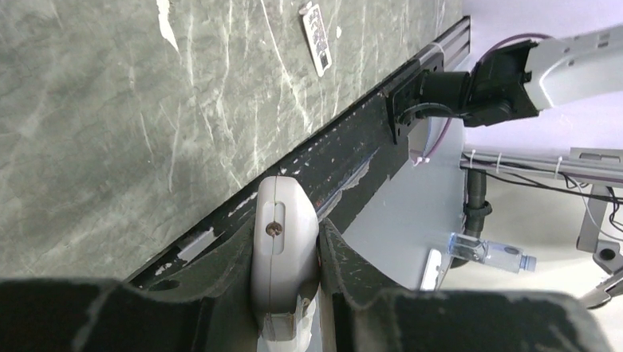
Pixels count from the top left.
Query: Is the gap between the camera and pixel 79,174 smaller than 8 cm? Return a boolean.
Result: False
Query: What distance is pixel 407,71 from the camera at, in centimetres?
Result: 46.7 cm
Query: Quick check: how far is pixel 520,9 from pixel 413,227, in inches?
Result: 17.0 in
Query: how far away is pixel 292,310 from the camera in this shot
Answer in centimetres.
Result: 10.1 cm
